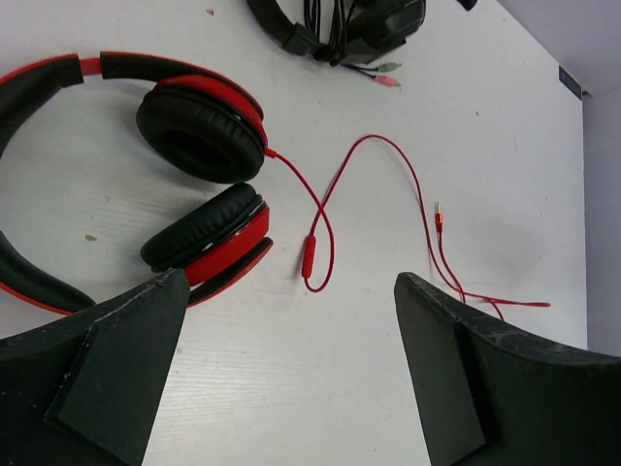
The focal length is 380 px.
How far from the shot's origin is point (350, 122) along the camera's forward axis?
1.352 feet

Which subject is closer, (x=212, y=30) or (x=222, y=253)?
(x=222, y=253)

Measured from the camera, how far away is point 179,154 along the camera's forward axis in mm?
274

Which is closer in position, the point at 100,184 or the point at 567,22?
the point at 100,184

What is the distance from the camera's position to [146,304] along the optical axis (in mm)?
112

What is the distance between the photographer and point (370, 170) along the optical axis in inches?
16.67

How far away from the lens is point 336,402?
1.225ft

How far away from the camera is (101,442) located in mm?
87

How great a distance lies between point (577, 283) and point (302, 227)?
2.088ft

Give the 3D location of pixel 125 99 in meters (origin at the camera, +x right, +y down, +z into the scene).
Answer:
(-0.133, -0.103, 0.284)

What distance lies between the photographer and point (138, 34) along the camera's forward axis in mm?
292

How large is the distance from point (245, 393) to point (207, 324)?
0.07m

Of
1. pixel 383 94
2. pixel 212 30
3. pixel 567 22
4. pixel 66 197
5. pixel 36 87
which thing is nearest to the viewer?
pixel 36 87

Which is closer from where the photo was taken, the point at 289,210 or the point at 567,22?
the point at 289,210

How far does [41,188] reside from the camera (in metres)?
0.25

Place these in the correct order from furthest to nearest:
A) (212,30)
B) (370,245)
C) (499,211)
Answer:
1. (499,211)
2. (370,245)
3. (212,30)

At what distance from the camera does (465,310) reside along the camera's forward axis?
0.10 metres

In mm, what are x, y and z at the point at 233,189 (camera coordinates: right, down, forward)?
(-45, -30, 245)

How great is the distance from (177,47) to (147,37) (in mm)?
24

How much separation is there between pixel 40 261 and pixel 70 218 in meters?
0.03

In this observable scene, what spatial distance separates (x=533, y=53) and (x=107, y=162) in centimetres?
74.4

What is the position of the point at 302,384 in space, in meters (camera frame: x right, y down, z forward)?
(-0.001, 0.138, 0.353)

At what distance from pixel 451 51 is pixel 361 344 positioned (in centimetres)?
42.3
